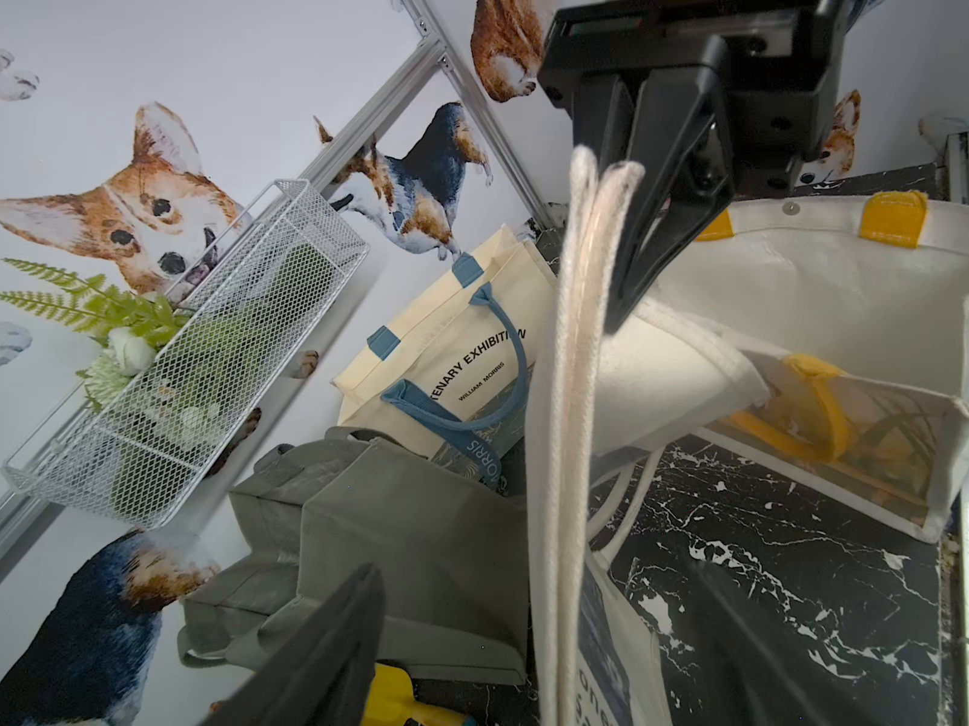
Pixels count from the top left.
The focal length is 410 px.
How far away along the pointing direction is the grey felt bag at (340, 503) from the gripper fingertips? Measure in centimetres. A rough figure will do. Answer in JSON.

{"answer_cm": 21}

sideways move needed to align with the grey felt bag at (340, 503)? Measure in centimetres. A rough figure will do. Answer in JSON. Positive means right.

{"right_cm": -18}

